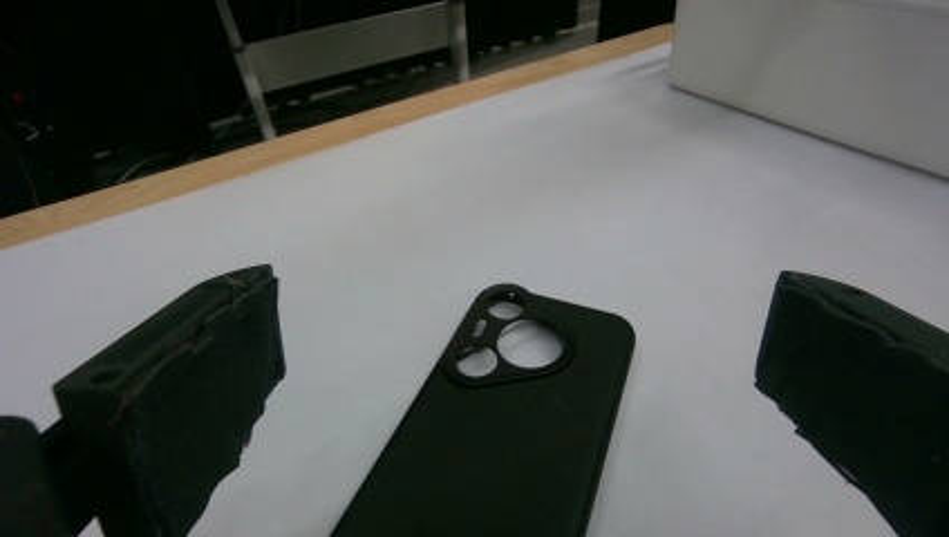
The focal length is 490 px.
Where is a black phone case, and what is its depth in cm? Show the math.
Position in the image: (506, 437)
Edge pixels: (410, 406), (602, 458)
Size in pixels = sqrt((602 - 410)**2 + (458 - 406)**2) = 199 px
Actual size ~ 7.6 cm
Distance = focal length * actual size / size in pixels = 490 * 7.6 / 199 = 18.7 cm
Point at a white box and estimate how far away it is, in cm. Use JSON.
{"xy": [818, 79], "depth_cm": 33.7}
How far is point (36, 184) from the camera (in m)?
1.144
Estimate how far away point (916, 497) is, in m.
0.065
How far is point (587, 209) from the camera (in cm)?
30.9
